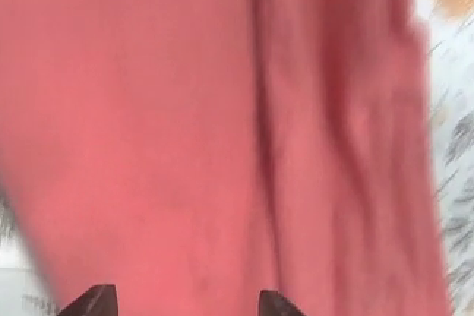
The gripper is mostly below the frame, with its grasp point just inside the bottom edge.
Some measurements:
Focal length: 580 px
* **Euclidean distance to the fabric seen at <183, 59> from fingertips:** 121 mm
